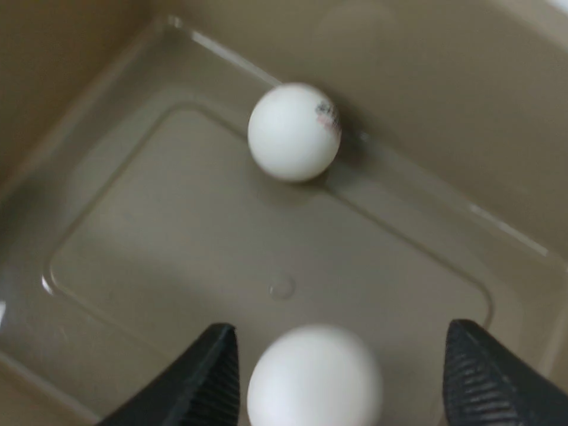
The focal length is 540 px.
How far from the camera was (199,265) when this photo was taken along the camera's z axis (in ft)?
0.76

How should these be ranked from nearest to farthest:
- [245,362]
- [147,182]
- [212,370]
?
[212,370], [245,362], [147,182]

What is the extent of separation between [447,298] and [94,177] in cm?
16.5

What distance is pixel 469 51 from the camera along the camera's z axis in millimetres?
194

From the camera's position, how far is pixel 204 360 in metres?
0.10

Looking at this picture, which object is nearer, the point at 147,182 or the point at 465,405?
the point at 465,405

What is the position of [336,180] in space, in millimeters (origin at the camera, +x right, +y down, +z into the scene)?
(25, -15, 253)

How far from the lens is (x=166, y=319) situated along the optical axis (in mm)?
224

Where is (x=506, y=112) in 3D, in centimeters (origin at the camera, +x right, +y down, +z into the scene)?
(8.7, -3.9, 20.5)

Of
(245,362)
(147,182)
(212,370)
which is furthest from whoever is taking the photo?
(147,182)

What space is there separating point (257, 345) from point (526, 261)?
13.4cm

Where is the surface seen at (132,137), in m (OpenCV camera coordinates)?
(-0.068, -0.034, 0.248)

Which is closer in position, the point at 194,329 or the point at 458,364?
the point at 458,364

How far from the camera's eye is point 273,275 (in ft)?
0.77

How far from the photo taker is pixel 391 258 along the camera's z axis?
0.24 metres

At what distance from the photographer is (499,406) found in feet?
0.27

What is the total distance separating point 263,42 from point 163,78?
50 mm

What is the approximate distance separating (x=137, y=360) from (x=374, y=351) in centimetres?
9.7

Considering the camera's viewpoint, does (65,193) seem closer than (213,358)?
No

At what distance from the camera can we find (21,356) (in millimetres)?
214

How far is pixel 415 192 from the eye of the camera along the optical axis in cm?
25.6

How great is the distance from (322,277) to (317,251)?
0.48 inches

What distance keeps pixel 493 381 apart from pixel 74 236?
7.46 inches
